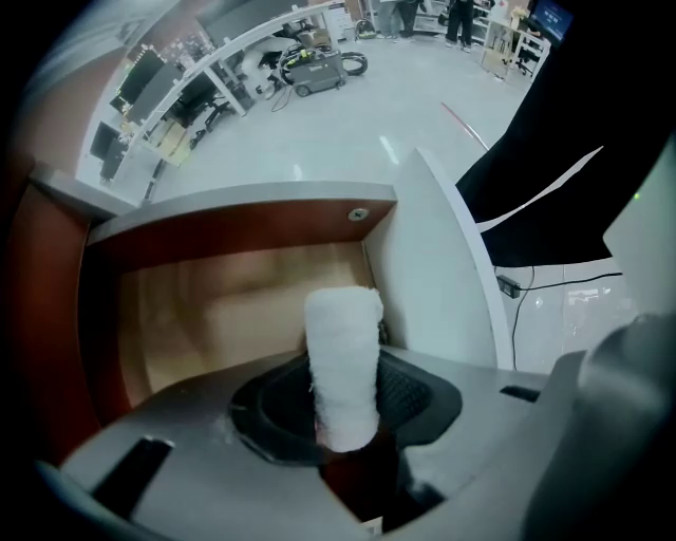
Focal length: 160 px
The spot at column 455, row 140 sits 0.667m from the camera.
